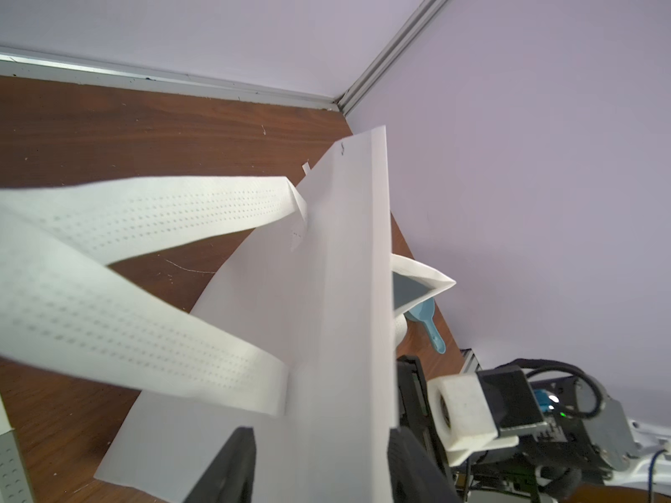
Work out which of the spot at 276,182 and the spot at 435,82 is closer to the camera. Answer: the spot at 276,182
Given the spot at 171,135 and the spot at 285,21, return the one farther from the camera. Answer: the spot at 285,21
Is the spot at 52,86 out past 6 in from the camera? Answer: yes
